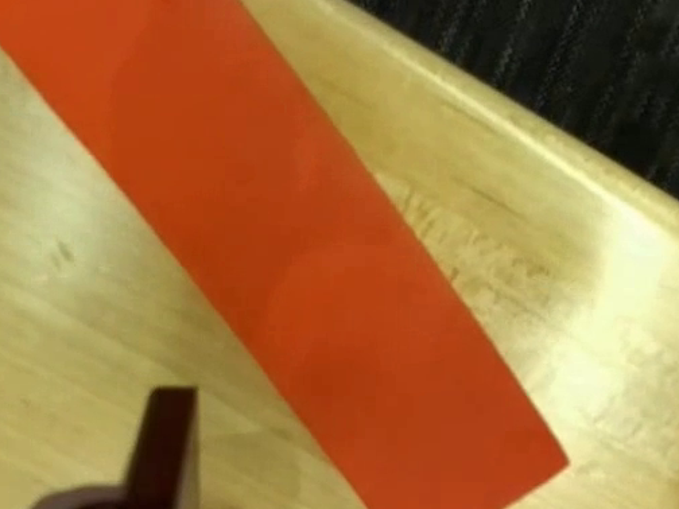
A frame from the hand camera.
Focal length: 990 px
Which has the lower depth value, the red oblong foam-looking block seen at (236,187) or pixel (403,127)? The red oblong foam-looking block seen at (236,187).
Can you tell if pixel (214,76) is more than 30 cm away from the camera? No.
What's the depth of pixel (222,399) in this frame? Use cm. Around 21.9 cm.
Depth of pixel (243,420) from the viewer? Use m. Around 0.220 m.
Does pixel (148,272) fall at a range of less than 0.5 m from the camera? Yes.
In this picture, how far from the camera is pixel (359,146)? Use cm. Around 21.0 cm.
